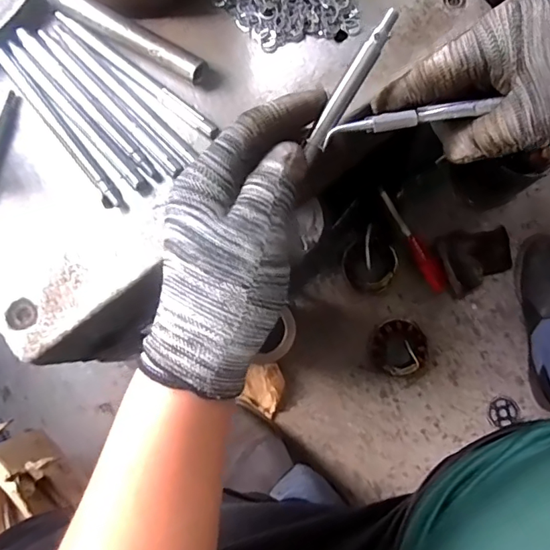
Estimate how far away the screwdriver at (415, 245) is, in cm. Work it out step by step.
Opposite edges: (383, 189), (443, 293)
Actual size across the view ~ 19.7 cm
Size in the image = sqrt((443 - 383)**2 + (293 - 189)**2) = 120 px
Focal length ~ 490 px
Distance = focal length * actual size / size in the image = 490 * 19.7 / 120 = 80.4 cm
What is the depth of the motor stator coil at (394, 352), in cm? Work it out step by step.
Opposite edges: (368, 348), (428, 348)
Actual size across the view ~ 9.3 cm
Size in the image = 428 - 368 = 60 px
Distance = focal length * actual size / size in the image = 490 * 9.3 / 60 = 76.0 cm
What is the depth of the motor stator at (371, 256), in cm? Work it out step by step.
Opposite edges: (373, 237), (373, 294)
Actual size across the view ~ 9.1 cm
Size in the image = 294 - 237 = 57 px
Distance = focal length * actual size / size in the image = 490 * 9.1 / 57 = 78.2 cm
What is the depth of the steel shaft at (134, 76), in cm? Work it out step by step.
Opposite edges: (55, 13), (216, 135)
Actual size across the view ~ 15.9 cm
Size in the image = sqrt((216 - 55)**2 + (135 - 13)**2) = 202 px
Distance = focal length * actual size / size in the image = 490 * 15.9 / 202 = 38.6 cm
